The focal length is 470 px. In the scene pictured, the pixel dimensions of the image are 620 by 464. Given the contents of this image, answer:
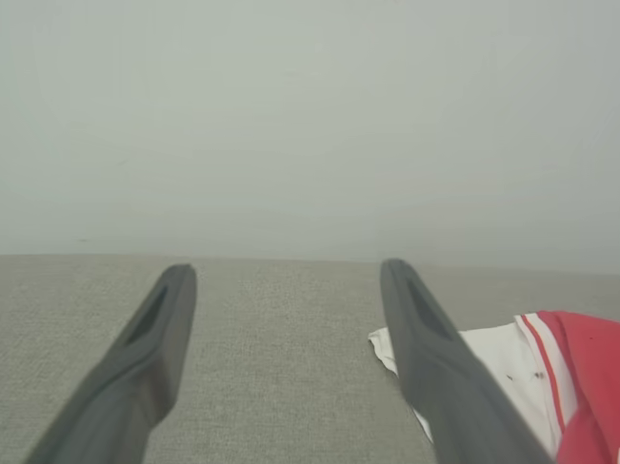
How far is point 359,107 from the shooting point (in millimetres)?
558

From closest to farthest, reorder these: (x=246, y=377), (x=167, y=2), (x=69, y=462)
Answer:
1. (x=69, y=462)
2. (x=246, y=377)
3. (x=167, y=2)

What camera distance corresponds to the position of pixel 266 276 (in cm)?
42.7

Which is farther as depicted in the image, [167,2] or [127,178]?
[127,178]

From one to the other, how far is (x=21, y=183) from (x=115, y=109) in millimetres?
165

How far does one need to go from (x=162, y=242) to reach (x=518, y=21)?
51.1 cm

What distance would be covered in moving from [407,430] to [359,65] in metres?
0.410

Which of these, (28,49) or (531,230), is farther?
(531,230)

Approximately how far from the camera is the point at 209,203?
23.79 inches

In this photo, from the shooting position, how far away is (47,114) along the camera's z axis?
0.553 meters

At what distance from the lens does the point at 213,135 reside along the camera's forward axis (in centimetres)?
56.8

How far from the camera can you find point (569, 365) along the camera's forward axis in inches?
11.92

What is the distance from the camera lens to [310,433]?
26.1 centimetres

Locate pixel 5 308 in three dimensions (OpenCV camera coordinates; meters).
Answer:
(-0.240, 0.060, 0.363)

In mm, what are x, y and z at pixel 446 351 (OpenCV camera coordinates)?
(22, 20, 76)

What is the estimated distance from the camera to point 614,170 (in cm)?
59.7

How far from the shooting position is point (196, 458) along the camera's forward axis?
243 mm

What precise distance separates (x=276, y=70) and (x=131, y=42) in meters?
0.163

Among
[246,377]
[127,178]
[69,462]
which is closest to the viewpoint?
[69,462]

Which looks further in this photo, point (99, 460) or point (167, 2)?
point (167, 2)

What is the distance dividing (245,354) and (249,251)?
32.1 centimetres

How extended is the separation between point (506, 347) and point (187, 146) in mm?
421

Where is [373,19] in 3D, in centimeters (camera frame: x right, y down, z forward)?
(7.0, -23.6, 52.0)
